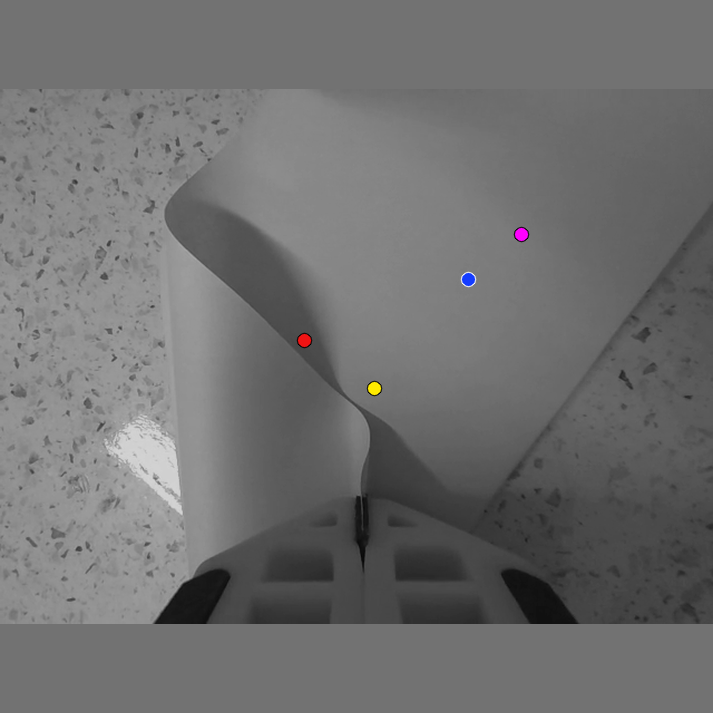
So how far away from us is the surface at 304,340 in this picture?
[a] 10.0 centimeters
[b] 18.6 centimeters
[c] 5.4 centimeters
a
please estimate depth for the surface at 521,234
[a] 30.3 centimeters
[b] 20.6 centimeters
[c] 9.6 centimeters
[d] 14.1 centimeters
c
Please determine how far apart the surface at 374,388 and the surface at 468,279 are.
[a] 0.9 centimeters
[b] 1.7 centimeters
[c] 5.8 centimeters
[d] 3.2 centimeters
d
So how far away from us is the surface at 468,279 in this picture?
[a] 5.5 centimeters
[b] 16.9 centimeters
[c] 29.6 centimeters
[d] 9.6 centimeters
d
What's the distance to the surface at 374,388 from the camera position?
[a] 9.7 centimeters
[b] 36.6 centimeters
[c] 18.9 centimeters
a
